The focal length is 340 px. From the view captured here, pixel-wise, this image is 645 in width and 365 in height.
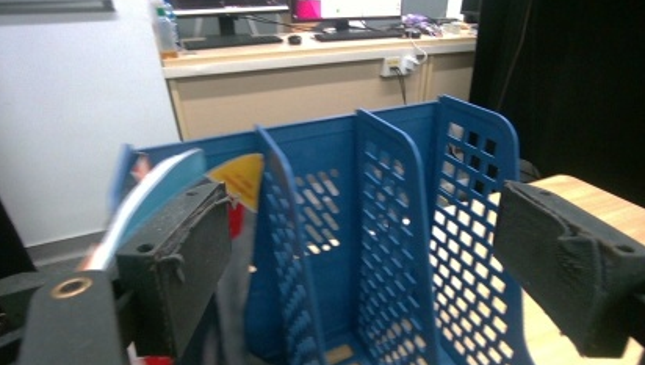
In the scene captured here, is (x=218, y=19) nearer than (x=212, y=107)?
No

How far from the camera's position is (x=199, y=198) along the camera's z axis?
83mm

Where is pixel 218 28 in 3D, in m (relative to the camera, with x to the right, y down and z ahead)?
(-0.529, -0.782, 1.714)

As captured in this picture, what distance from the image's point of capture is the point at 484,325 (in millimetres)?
305

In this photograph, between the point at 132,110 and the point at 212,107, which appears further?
the point at 212,107

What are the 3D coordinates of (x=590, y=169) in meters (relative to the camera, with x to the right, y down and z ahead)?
(1.124, -0.052, 1.397)

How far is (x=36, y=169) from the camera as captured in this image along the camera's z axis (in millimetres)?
1246

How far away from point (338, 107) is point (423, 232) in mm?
1409

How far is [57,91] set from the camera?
1.158 m

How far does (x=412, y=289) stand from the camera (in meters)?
0.251

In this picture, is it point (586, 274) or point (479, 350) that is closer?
point (586, 274)

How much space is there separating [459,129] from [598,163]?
1466 mm

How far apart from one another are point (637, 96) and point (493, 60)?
20.18 inches

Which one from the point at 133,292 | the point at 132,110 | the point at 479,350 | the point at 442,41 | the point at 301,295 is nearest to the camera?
the point at 133,292

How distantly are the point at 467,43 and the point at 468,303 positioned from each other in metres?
1.641

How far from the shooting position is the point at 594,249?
0.063 meters

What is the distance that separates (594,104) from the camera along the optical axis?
1.334m

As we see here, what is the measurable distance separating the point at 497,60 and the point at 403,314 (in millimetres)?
1507

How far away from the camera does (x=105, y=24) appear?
1.121 m

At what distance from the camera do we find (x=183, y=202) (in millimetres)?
81

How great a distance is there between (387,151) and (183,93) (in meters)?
1.272

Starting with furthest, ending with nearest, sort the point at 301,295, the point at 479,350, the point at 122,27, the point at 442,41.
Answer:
the point at 442,41
the point at 122,27
the point at 479,350
the point at 301,295

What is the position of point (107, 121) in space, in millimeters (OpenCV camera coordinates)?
(-799, -227, 1253)
